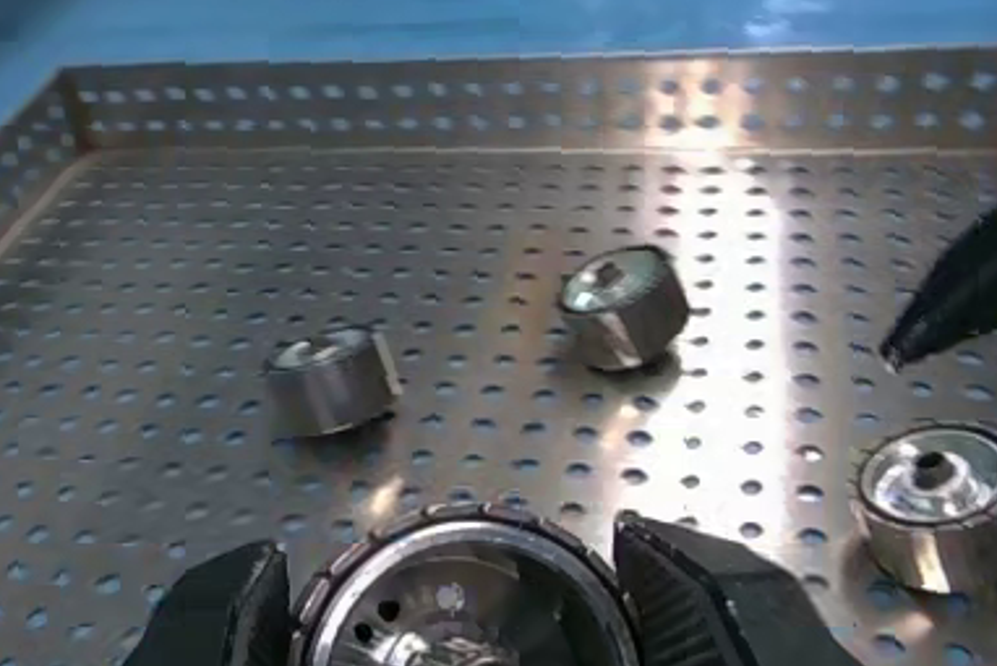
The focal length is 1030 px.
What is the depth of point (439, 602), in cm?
9.6
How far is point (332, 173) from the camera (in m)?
0.416
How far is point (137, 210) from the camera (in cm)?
42.0
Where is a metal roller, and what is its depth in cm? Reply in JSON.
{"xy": [940, 502], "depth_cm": 23.2}
